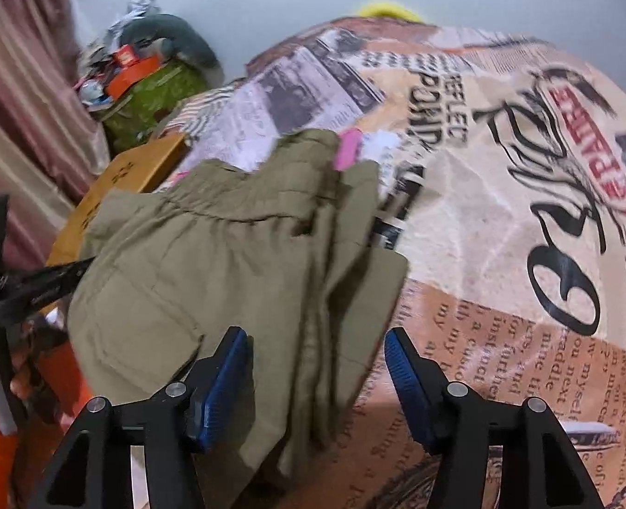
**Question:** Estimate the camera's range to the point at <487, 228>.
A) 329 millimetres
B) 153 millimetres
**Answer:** B)

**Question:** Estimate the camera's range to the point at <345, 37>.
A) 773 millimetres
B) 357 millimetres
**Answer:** B)

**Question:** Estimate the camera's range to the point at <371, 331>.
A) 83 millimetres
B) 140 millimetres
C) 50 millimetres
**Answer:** B)

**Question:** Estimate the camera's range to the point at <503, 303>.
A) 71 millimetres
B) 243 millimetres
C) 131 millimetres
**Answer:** C)

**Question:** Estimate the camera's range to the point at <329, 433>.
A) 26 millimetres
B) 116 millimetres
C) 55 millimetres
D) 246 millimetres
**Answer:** B)

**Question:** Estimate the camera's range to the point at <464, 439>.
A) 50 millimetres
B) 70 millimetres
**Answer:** A)

